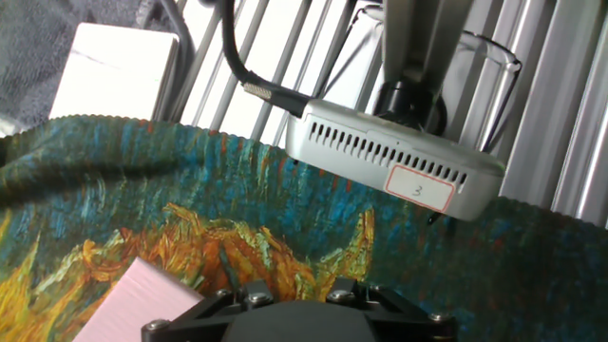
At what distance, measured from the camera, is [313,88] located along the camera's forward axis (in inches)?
14.88

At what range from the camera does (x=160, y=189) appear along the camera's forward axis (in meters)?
0.385

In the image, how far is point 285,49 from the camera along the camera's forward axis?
390mm

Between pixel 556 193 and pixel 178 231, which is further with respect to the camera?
pixel 178 231

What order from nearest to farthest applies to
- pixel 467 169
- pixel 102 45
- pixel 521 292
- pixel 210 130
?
1. pixel 467 169
2. pixel 521 292
3. pixel 210 130
4. pixel 102 45

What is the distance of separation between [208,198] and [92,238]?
0.373 feet

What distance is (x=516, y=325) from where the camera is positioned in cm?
31.6

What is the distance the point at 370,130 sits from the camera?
0.169m

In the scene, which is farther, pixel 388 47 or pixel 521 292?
pixel 521 292

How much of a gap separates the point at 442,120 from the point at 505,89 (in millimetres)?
61

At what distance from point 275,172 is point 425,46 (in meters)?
0.208

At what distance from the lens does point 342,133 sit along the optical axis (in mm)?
172

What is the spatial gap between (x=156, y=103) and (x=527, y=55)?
0.316 metres

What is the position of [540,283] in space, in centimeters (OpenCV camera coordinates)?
(17.2, 8.6, 31.8)

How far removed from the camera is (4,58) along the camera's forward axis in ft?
1.334

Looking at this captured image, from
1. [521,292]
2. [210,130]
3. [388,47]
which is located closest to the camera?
[388,47]

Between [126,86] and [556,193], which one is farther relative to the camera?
[126,86]

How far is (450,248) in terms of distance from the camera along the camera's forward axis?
334 millimetres

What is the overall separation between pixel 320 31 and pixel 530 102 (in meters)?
0.185

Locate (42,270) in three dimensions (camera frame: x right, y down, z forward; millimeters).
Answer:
(-239, 94, 390)

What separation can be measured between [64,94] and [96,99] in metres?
0.035

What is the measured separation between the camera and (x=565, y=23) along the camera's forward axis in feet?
1.148

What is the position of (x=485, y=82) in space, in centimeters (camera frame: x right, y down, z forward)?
(14.7, -6.9, 35.3)
